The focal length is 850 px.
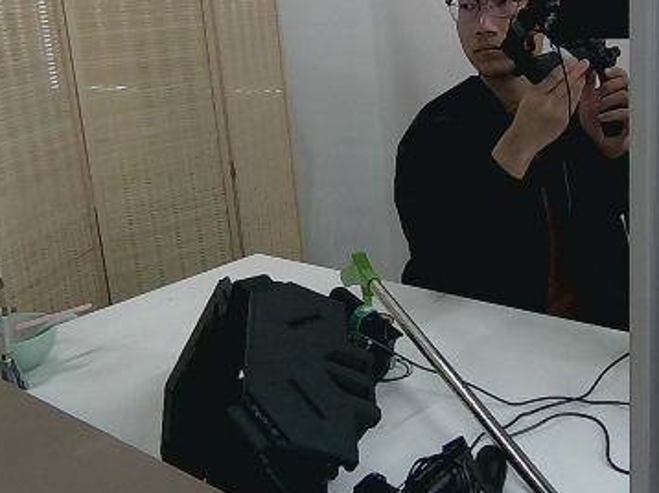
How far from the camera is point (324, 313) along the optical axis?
38.31 inches

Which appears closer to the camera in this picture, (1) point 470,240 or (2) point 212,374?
(2) point 212,374

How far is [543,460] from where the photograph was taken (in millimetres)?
922

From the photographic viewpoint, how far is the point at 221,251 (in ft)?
7.993

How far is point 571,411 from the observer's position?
101.3cm

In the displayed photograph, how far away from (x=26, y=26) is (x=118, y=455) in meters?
1.333

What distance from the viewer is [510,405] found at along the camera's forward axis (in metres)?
1.043

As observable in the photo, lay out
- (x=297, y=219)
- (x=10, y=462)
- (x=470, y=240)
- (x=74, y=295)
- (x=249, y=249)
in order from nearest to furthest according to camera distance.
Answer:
(x=10, y=462), (x=470, y=240), (x=74, y=295), (x=249, y=249), (x=297, y=219)

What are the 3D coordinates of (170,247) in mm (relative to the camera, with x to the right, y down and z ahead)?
(-420, 1, 2312)

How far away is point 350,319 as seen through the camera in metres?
1.110

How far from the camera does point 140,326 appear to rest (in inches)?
55.60

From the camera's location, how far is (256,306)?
3.030 feet

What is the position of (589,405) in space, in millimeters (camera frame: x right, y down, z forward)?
(316, 194, 1022)

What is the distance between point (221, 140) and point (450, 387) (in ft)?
4.976

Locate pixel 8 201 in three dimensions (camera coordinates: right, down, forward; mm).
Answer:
(-664, -96, 1831)

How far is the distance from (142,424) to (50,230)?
1013 millimetres

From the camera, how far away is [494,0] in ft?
4.407

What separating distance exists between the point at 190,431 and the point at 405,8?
7.305ft

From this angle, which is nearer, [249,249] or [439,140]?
[439,140]

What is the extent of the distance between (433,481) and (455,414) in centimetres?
34.2

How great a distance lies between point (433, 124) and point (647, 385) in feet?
3.739

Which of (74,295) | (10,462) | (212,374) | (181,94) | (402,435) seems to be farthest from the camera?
(181,94)

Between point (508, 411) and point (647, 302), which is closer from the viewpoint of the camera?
point (647, 302)
